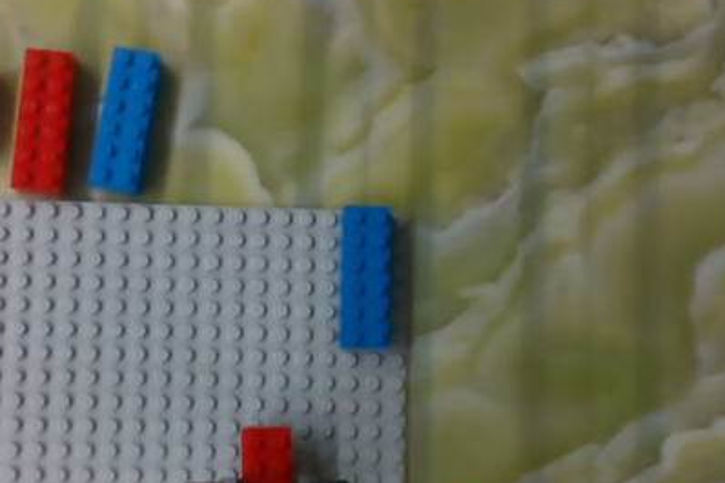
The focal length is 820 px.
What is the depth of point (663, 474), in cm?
28.2
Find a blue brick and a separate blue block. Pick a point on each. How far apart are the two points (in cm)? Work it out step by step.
Blue brick: at (368, 221), depth ≈ 27.4 cm
Separate blue block: at (137, 66), depth ≈ 27.7 cm
Gap in the image plane ≈ 9.4 cm
Depth gap = 27.7 - 27.4 = 0.3 cm
Distance = sqrt(gap in the image plane^2 + depth gap^2) = sqrt(9.4^2 + 0.3^2) = 9.4 cm
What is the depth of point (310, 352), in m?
0.279
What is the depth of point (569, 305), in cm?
28.6
